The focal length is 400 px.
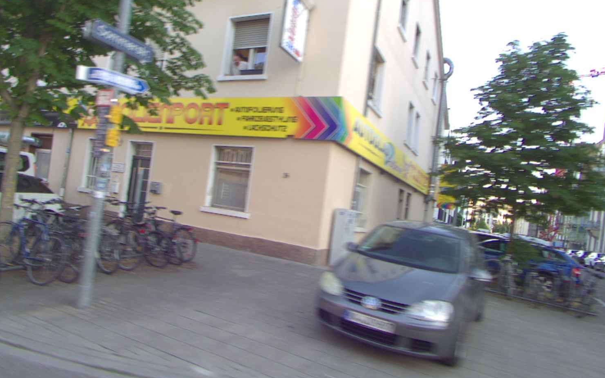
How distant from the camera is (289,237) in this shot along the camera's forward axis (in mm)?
10038

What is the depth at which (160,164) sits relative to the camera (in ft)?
40.0

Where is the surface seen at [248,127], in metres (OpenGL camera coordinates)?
(-1.44, 1.54, -10.69)

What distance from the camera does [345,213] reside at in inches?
397

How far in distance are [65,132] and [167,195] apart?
5.46 meters

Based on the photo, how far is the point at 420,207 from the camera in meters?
21.4

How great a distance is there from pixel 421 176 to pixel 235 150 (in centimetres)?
1147

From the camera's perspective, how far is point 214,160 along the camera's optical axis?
11455 millimetres

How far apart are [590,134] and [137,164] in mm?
12736

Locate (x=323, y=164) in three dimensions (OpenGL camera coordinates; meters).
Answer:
(0.50, 0.56, -9.84)

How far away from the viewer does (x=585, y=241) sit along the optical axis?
5697 centimetres

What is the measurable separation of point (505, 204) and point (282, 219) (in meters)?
7.85

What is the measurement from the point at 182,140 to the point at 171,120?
0.67 meters

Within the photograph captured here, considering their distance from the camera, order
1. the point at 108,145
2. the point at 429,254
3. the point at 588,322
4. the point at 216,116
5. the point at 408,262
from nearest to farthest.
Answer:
1. the point at 108,145
2. the point at 408,262
3. the point at 429,254
4. the point at 588,322
5. the point at 216,116

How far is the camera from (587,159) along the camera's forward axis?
35.7 feet

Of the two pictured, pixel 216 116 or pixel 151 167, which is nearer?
pixel 216 116

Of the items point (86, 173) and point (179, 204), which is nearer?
point (179, 204)

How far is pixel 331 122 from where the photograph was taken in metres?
9.71

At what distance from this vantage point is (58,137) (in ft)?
47.5

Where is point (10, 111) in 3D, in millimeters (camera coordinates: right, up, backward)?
(-5337, 1371, -7288)

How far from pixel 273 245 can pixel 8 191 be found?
18.5ft

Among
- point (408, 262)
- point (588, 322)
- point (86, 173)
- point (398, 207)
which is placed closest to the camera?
point (408, 262)

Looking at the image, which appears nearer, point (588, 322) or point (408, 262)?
point (408, 262)
